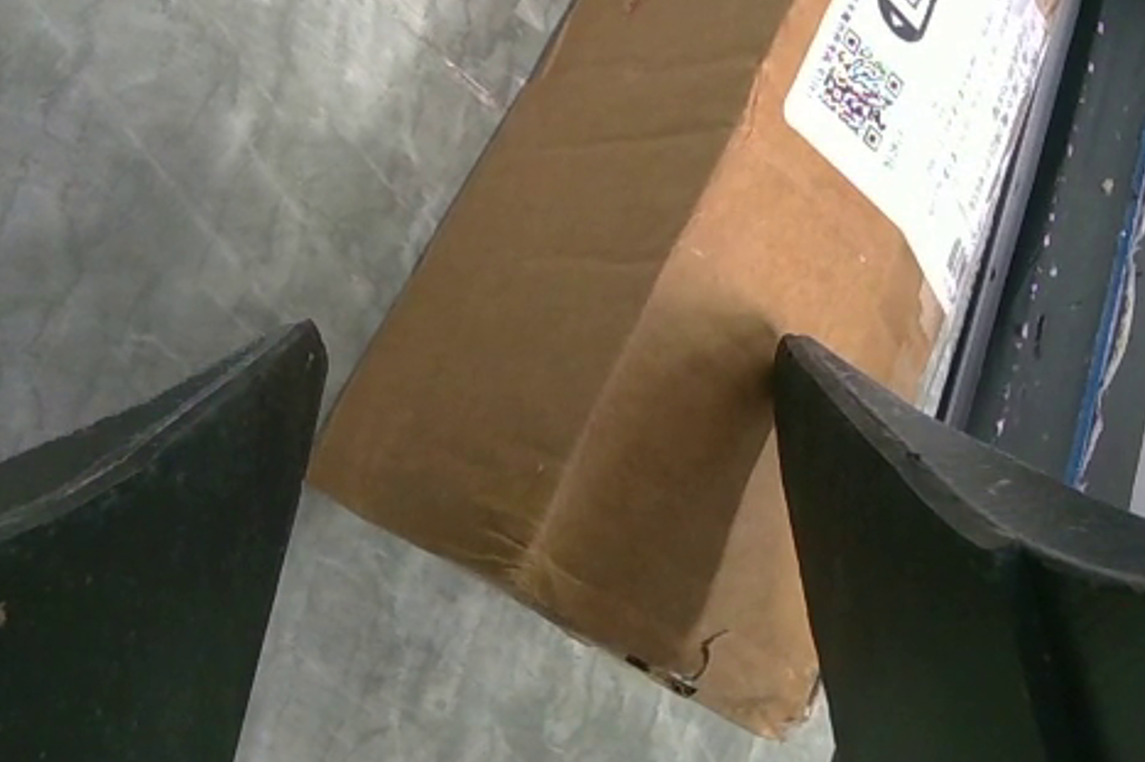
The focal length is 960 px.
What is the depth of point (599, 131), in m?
0.177
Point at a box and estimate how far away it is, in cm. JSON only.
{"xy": [756, 143], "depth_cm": 15.0}
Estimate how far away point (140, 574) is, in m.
0.091
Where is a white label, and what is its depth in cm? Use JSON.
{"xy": [918, 69], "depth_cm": 17.2}
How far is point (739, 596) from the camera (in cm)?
14.0
